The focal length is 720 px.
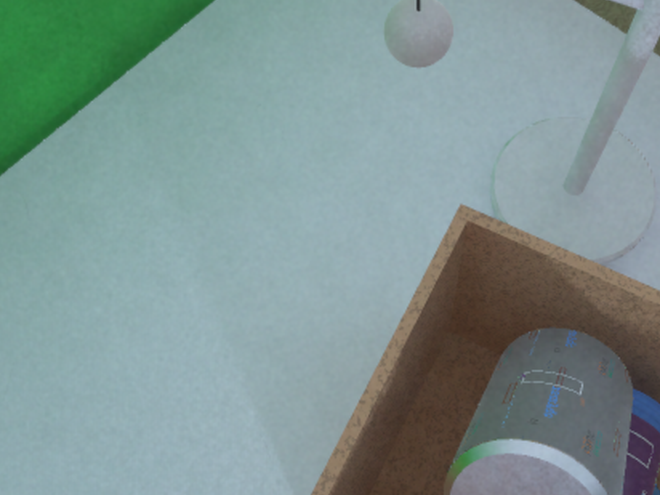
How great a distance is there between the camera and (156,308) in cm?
59.6

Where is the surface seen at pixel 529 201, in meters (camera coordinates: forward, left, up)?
(0.579, -0.164, 0.038)

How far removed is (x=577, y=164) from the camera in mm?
535

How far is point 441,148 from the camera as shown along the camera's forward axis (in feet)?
2.039

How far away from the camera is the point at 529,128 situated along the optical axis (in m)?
0.603

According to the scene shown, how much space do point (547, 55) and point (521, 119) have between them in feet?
0.241

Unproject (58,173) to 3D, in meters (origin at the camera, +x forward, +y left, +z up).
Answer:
(0.653, 0.237, 0.065)

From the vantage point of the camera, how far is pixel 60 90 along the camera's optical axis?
2.188 feet

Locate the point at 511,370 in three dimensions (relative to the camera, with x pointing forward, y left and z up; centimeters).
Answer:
(34.6, -8.9, -6.1)

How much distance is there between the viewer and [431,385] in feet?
1.786

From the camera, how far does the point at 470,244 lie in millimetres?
383

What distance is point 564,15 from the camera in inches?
25.95

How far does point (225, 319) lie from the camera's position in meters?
0.586
